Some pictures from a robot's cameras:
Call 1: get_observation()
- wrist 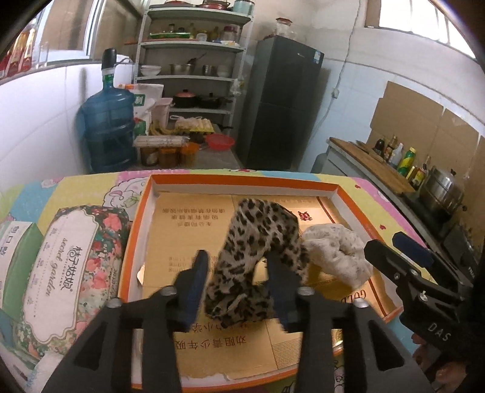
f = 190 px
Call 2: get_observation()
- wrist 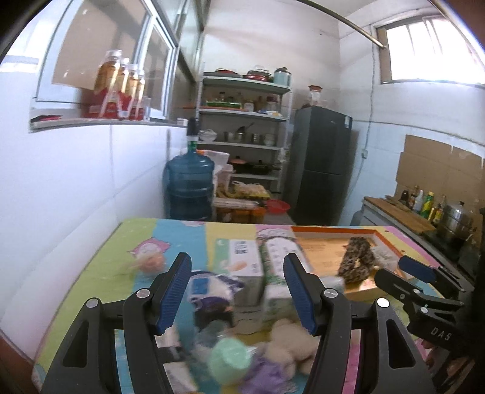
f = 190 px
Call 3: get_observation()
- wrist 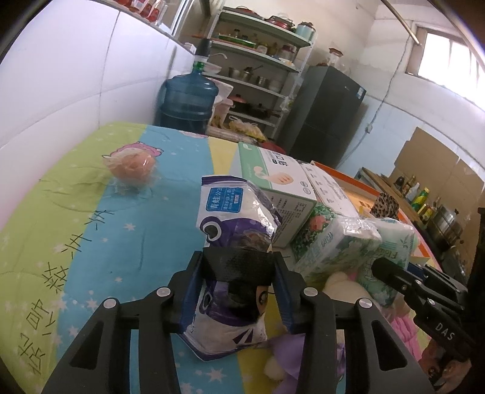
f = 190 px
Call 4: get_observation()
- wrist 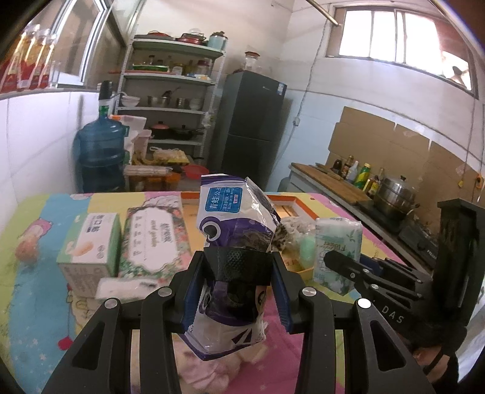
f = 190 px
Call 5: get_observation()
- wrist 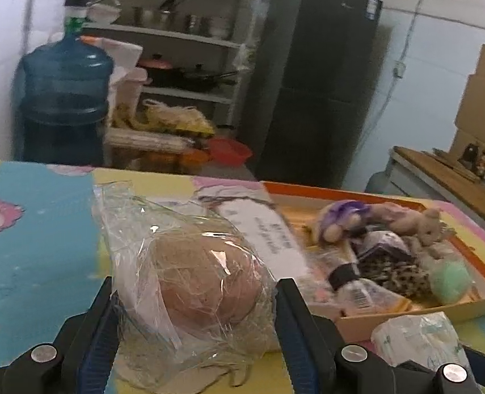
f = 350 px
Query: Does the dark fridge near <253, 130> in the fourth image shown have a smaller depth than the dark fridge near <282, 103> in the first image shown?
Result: No
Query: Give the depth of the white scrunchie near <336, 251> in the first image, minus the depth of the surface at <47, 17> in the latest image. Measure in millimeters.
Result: -809 millimetres
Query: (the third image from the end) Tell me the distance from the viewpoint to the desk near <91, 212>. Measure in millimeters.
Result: 142 millimetres
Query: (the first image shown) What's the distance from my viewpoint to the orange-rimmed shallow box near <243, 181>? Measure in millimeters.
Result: 260 millimetres
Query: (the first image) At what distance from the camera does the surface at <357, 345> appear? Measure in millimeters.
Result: 44 millimetres
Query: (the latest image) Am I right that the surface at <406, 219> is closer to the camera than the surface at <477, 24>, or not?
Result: Yes
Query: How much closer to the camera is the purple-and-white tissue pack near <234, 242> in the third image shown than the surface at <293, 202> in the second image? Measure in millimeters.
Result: 2059 millimetres
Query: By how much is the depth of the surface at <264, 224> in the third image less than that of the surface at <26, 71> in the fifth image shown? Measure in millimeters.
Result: 664 millimetres
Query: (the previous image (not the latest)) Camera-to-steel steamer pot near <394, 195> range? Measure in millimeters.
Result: 789 millimetres
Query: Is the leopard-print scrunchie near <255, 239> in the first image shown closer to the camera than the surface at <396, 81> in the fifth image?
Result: Yes
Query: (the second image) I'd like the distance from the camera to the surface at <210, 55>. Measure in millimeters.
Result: 1797 millimetres
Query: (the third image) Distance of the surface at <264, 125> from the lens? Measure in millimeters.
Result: 2026 millimetres
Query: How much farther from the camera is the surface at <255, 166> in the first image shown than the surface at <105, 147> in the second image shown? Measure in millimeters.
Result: 1703 millimetres
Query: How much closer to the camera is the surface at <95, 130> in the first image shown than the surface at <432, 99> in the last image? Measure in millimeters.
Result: 1188 millimetres
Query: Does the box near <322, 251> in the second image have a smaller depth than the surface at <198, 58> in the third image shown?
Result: Yes
